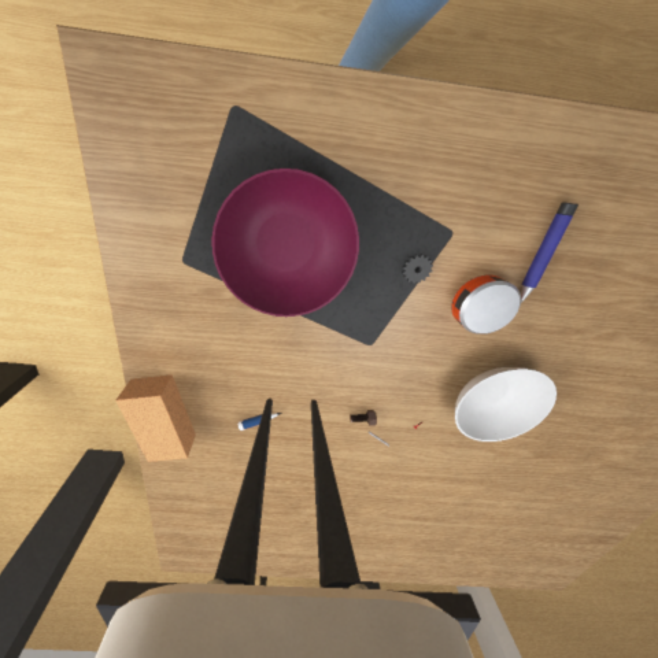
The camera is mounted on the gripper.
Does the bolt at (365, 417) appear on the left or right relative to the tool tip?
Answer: right
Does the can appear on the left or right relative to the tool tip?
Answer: right
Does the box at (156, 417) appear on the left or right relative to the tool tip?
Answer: left
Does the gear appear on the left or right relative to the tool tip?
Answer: right
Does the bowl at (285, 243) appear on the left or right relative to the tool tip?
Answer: left
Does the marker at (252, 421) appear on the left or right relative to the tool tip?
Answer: left
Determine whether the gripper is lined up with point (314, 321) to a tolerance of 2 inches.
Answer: no
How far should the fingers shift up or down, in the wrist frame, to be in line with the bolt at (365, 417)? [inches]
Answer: 11.5 inches down
